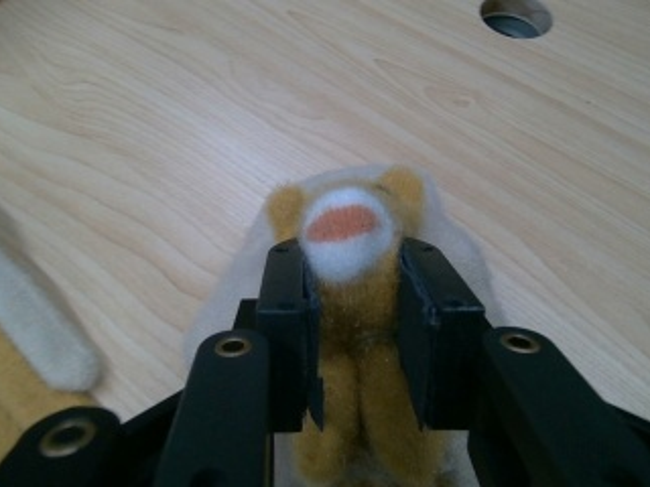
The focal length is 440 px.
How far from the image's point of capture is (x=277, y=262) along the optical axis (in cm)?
9.3

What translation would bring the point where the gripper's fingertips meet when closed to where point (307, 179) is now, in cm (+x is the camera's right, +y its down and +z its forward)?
(-1.5, -4.1, 12.7)

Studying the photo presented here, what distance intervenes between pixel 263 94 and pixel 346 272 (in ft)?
0.667

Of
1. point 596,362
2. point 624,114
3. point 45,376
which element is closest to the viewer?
point 45,376

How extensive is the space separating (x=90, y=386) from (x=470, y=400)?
16.6 centimetres

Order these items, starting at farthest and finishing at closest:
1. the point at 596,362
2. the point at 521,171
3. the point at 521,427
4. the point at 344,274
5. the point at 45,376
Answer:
1. the point at 521,171
2. the point at 596,362
3. the point at 45,376
4. the point at 344,274
5. the point at 521,427

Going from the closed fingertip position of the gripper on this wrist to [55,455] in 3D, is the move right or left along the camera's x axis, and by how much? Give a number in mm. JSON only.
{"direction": "left", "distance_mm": 38}

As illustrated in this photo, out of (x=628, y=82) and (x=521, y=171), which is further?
(x=628, y=82)

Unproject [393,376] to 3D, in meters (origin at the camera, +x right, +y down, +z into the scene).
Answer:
(0.014, 0.028, 0.094)

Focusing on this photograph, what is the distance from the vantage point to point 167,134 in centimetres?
25.1

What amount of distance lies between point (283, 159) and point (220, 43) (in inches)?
4.19

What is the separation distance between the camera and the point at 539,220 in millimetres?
231

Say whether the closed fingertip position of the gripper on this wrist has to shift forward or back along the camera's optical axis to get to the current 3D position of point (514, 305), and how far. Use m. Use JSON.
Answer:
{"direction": "forward", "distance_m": 0.096}

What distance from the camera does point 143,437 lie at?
62mm

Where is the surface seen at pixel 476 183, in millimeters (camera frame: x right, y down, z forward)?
(82, -32, 241)

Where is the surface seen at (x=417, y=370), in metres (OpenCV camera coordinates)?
(0.017, 0.024, 0.083)

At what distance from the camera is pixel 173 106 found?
0.261 metres

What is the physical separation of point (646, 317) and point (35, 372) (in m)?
0.269

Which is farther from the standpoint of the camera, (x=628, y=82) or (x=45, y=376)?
(x=628, y=82)

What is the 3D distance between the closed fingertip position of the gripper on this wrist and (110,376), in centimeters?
13.3

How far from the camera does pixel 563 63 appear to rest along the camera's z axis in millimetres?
288

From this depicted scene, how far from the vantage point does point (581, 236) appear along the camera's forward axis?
0.228 metres

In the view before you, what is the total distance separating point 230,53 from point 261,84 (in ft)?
0.116

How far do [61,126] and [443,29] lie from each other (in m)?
0.251

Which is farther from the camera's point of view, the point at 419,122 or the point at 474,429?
the point at 419,122

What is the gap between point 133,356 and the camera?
191 mm

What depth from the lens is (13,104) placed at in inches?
10.21
